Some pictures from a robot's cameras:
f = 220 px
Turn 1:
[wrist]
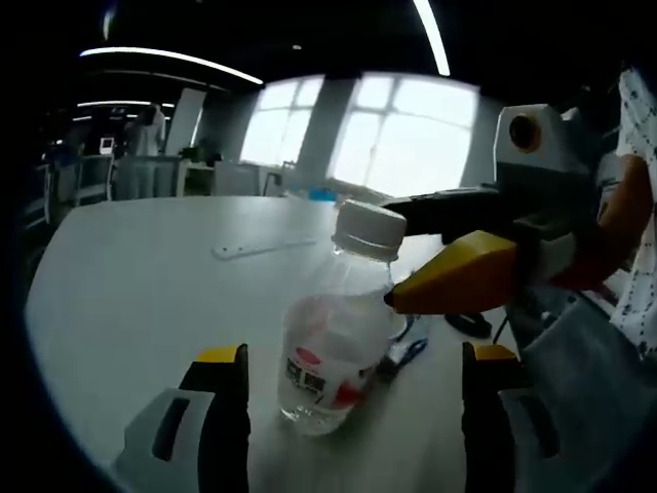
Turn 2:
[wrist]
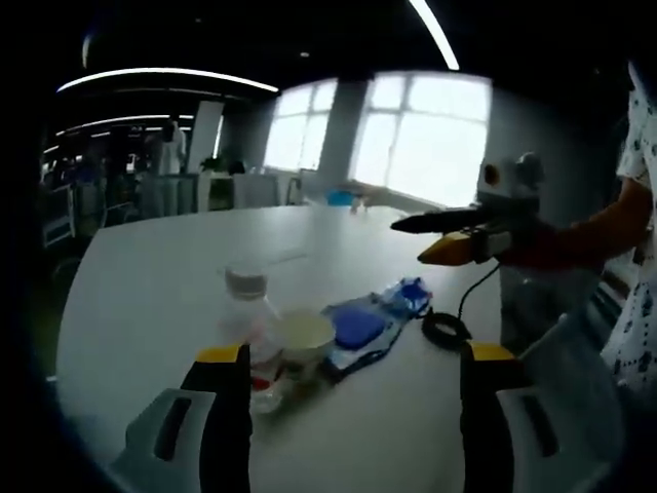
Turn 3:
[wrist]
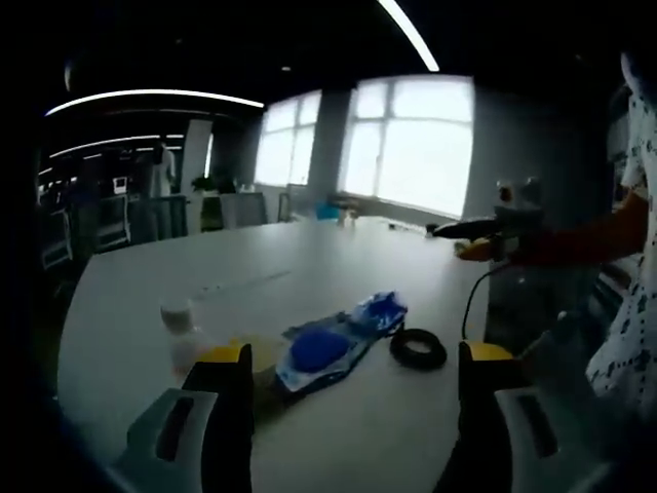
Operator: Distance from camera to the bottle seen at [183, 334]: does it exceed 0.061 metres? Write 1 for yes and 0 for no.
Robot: 1
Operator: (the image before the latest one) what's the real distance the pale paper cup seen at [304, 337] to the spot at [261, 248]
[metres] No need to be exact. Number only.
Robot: 0.5
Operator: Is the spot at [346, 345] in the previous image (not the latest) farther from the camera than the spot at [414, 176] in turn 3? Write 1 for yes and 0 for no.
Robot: 0
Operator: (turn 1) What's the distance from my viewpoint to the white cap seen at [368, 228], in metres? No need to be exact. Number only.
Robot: 0.1
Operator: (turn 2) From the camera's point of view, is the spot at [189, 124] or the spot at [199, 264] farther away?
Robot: spot at [189, 124]
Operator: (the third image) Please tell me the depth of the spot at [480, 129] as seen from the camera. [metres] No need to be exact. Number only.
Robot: 1.8
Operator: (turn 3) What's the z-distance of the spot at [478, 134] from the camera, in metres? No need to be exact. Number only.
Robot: 1.8
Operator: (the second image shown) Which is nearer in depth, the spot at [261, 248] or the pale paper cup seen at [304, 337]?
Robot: pale paper cup seen at [304, 337]
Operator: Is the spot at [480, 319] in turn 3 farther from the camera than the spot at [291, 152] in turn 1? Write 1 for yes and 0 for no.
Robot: 0
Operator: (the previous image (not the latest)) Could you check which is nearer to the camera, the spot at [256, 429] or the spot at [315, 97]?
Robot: spot at [256, 429]
